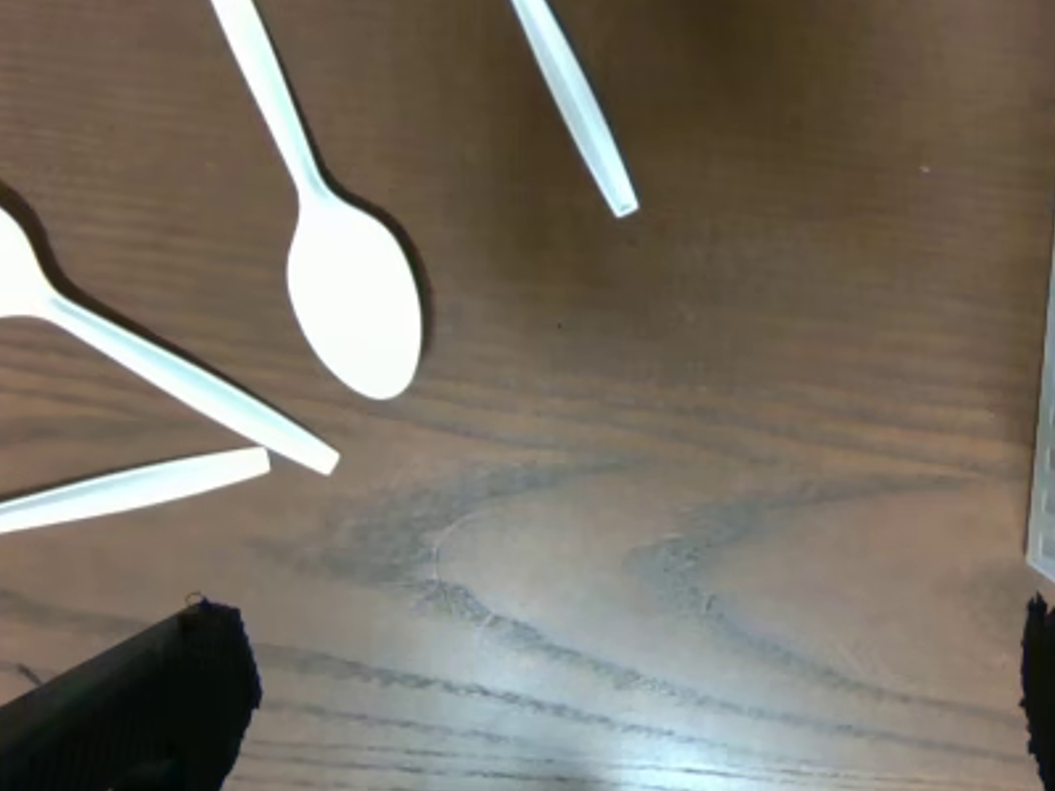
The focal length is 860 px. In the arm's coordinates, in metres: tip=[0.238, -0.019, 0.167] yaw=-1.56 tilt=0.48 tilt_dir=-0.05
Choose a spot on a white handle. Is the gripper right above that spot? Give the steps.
White handle: at (173, 374)
Where the gripper would land: (608, 468)
Error right in the image ≈ -0.140 m
Error up in the image ≈ 0.030 m
Image right, in the arm's axes = (cos(yaw), sin(yaw)) = (cos(-1.56), sin(-1.56)) = (0.011, -1.000)
Image up, in the arm's axes = (-sin(yaw), cos(yaw)) = (1.000, 0.011)
Move = error right · image right + error up · image up = -0.140 · (0.011, -1.000) + 0.030 · (1.000, 0.011) = (0.028, 0.140) m
Target = tip + move = (0.238, -0.019) + (0.028, 0.140) = (0.266, 0.121) m
Length of the move = √(0.028² + 0.140²) = 0.143 m
Lined up (within 0.02 m)? 0.143 ≥ 0.02, so no
